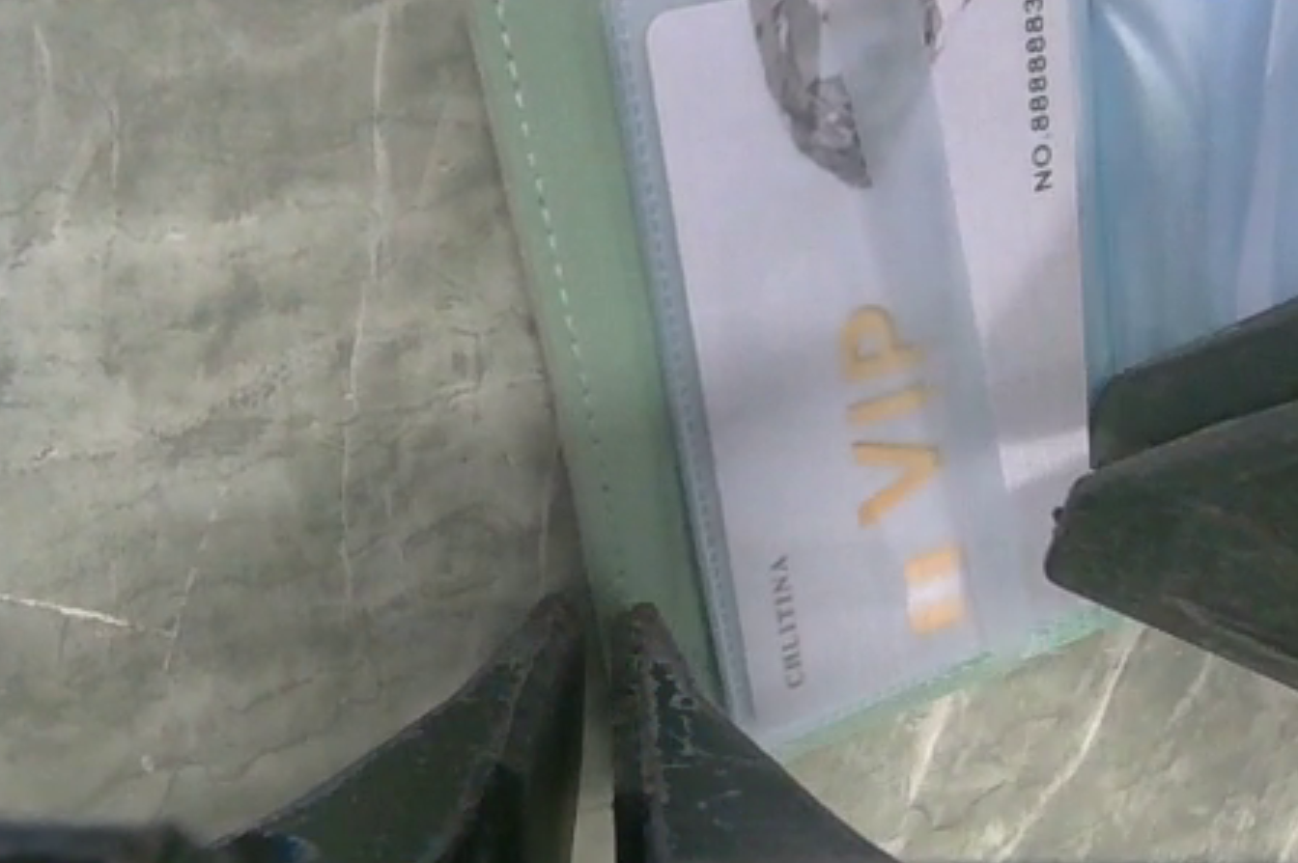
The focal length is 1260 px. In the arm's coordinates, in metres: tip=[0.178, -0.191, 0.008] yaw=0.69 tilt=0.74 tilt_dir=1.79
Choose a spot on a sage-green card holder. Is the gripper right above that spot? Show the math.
Sage-green card holder: at (951, 125)
Going straight down, the gripper lands at: (583, 609)
Gap right in the picture ≈ 0.045 m
Gap up in the picture ≈ 0.058 m
Picture right, in the arm's axes = (cos(yaw), sin(yaw)) = (cos(0.69), sin(0.69)) = (0.771, 0.637)
Picture up, in the arm's axes = (-sin(yaw), cos(yaw)) = (-0.637, 0.771)
Move = gap right * picture right + gap up * picture up = 0.045 * (0.771, 0.637) + 0.058 * (-0.637, 0.771) = (-0.002, 0.073) m
New position = tip + move = (0.178, -0.191) + (-0.002, 0.073) = (0.176, -0.118) m
Length of the move = sqrt((-0.002)^2 + 0.073^2) = 0.073 m
Lined up (within 0.02 m)? 0.073 >= 0.02, so no
